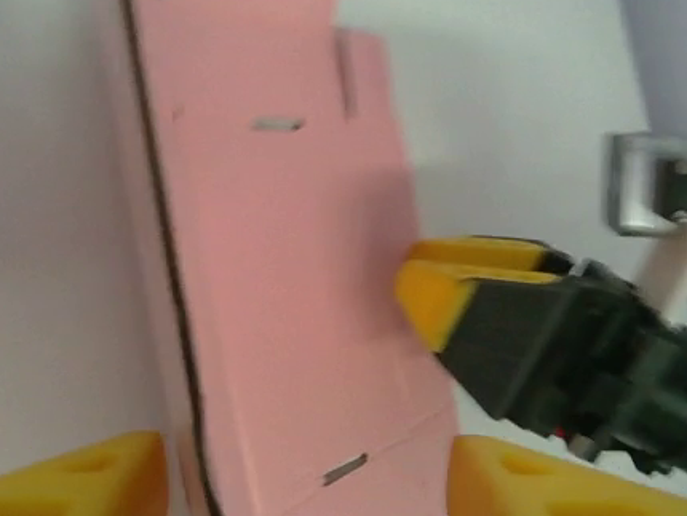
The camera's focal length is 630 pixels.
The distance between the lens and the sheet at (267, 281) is 25 centimeters.
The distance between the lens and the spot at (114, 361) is 20 centimeters.
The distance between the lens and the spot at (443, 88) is 37 centimeters.
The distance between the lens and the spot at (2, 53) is 19 centimeters.
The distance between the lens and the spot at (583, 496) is 7 centimeters.
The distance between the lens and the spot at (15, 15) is 19 centimeters.
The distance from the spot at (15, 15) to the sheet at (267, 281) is 13 centimeters.
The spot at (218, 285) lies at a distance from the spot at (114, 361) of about 5 centimeters.
